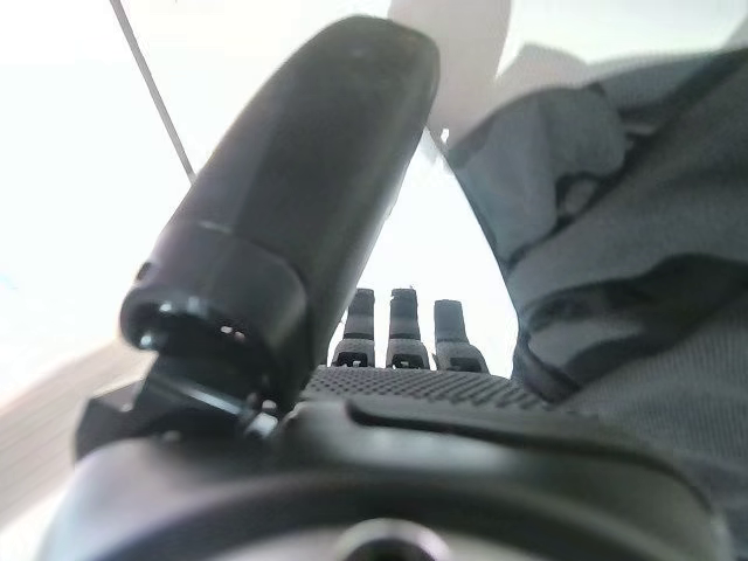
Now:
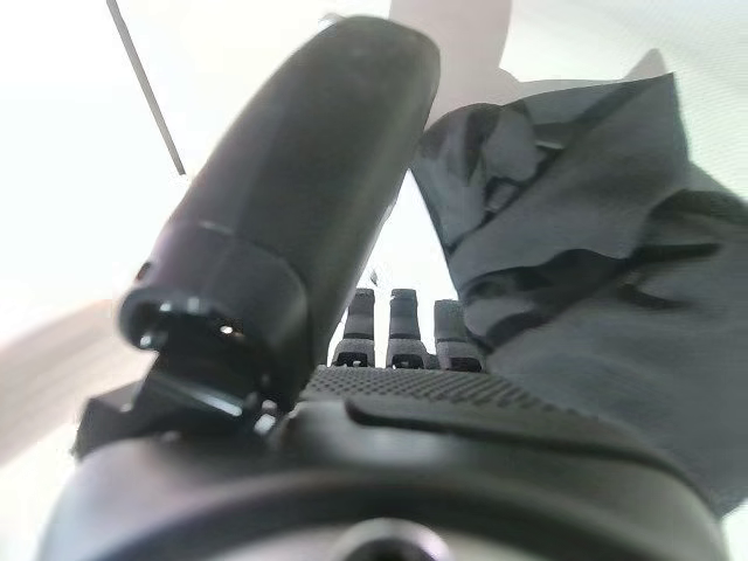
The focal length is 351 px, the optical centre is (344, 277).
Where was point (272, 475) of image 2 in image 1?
on the gripper
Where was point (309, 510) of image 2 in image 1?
on the gripper
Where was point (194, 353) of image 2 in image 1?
on the gripper
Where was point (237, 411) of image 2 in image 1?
on the gripper
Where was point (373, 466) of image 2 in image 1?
on the gripper
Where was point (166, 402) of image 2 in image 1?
on the gripper
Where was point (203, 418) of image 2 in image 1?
on the gripper
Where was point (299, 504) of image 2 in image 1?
on the gripper
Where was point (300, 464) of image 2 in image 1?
on the gripper
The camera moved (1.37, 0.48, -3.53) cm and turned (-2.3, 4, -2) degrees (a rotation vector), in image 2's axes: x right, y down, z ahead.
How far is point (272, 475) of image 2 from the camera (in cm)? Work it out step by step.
In image 1: it moves with the camera, so can't triangulate
Depth ≈ 4.4 cm
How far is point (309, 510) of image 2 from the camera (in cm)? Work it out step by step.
In image 1: it moves with the camera, so can't triangulate
Depth ≈ 4.2 cm
